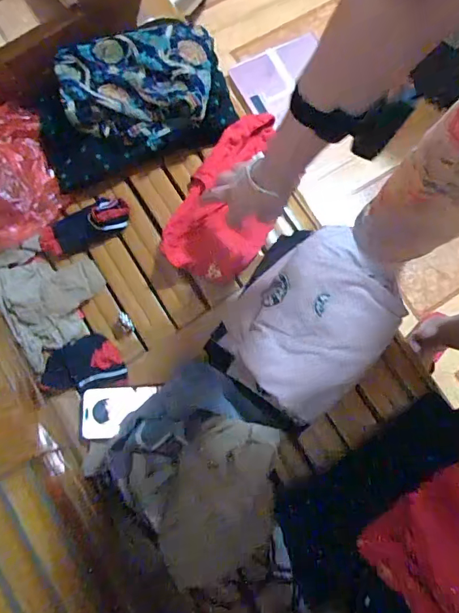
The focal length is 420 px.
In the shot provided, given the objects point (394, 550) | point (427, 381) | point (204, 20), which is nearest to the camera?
point (394, 550)

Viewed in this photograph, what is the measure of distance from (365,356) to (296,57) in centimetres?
84.8

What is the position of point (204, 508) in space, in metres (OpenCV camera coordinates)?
(-0.032, 0.262, 0.551)

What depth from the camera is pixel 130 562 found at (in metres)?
0.51

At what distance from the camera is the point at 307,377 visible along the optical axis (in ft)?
1.84

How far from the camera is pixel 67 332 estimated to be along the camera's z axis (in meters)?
0.67

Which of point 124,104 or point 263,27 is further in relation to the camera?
point 263,27

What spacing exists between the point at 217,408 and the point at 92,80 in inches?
21.23

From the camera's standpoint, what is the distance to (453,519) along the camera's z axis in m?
0.51

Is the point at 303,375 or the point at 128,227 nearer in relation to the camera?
the point at 303,375

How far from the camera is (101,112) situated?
0.64m

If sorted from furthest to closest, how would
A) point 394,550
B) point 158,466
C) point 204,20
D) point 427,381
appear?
point 204,20 → point 427,381 → point 158,466 → point 394,550

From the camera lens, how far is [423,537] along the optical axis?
50.3 cm

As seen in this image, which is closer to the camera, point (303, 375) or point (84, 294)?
point (303, 375)

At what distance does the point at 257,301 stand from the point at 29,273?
1.240ft

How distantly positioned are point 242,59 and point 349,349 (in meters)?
0.86

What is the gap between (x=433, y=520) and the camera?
0.51 m

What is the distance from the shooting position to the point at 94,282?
2.292 feet

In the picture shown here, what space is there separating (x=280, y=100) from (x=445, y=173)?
0.66 metres

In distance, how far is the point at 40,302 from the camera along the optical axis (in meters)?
0.68

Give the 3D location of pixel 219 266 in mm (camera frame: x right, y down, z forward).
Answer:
(-16, -62, 658)

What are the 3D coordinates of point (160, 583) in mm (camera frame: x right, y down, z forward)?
(-80, 317, 487)

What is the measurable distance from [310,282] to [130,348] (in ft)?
0.99
